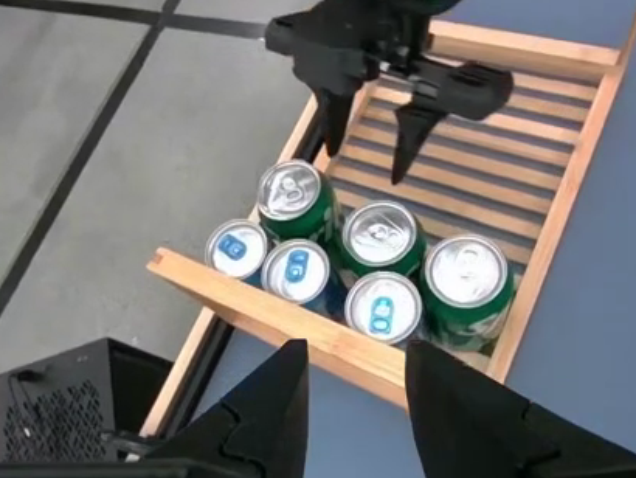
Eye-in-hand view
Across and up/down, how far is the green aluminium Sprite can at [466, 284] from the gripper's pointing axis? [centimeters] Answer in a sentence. The gripper should go 9.4 centimeters to the right and 6.6 centimeters down.
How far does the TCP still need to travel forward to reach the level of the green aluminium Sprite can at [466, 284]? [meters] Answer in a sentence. The approach depth from the fingertips to the green aluminium Sprite can at [466, 284] is about 0.220 meters.
